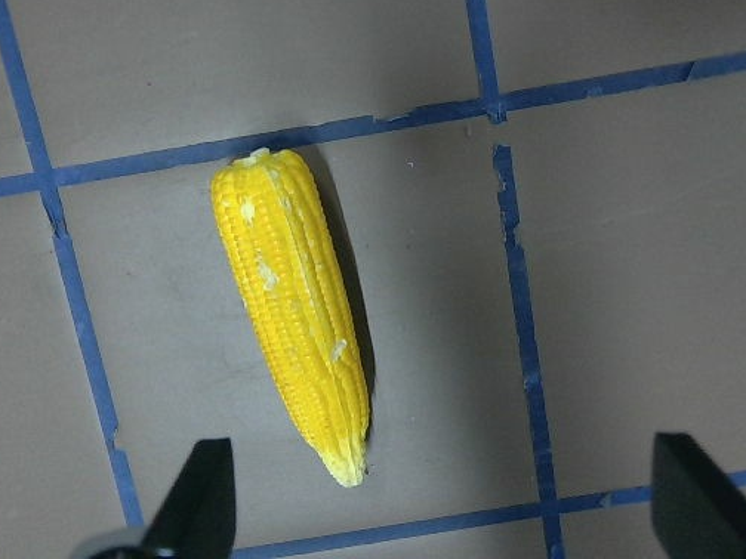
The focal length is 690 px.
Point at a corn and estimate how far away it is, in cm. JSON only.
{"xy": [267, 204], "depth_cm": 31.9}
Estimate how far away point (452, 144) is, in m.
0.362
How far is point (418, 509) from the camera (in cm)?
40.4
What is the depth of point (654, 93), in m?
0.357
